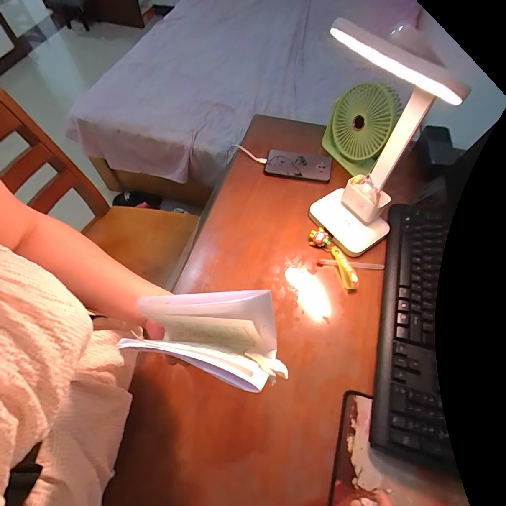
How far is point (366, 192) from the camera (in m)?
0.37
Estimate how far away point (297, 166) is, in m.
0.66
